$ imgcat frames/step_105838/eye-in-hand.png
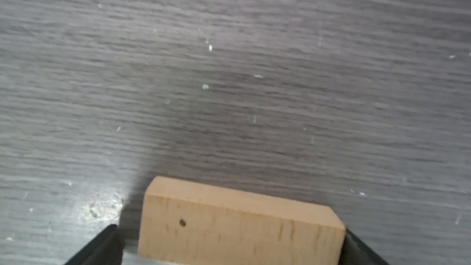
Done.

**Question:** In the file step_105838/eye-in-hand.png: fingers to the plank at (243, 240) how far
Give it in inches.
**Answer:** 0.6 inches.

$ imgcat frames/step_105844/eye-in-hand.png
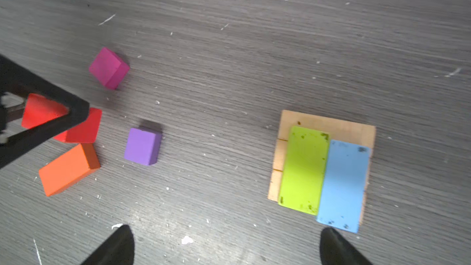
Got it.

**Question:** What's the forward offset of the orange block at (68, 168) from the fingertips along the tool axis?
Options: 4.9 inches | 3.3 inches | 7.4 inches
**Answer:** 4.9 inches

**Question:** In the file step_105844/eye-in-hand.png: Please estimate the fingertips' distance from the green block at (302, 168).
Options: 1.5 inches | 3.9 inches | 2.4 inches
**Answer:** 3.9 inches

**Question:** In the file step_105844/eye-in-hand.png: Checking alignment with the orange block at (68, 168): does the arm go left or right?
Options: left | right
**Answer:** left

